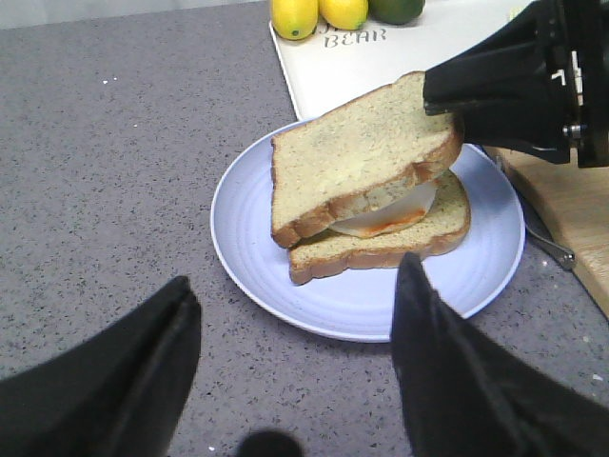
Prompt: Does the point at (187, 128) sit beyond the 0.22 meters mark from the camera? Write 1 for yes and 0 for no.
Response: 1

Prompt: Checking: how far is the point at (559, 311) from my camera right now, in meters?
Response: About 0.309 meters.

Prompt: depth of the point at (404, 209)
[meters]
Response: The point at (404, 209) sits about 0.332 meters away.

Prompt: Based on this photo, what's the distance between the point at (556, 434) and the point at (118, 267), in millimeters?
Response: The distance is about 338 millimeters.

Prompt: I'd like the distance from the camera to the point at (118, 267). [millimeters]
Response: It's 352 millimeters away.

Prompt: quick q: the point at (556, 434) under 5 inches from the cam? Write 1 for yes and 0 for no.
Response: 1

